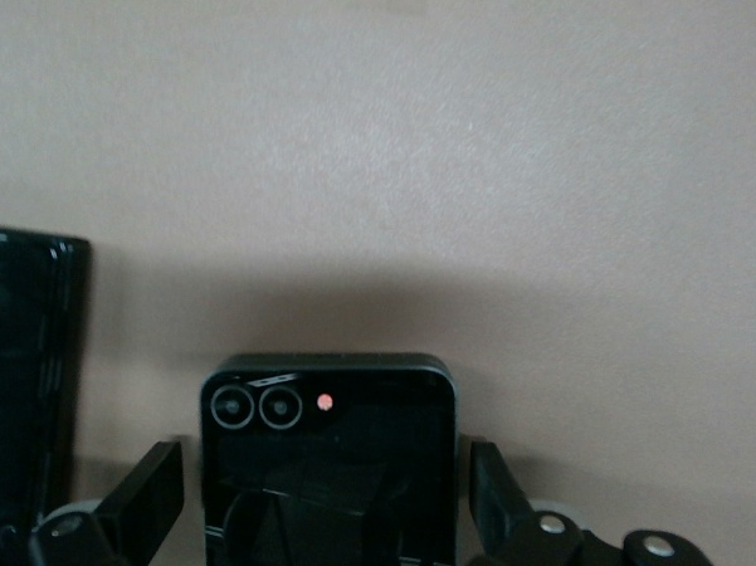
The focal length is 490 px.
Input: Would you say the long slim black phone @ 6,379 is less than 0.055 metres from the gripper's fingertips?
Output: no
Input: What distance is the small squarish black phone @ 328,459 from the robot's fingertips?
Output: The gap is 0.034 metres.
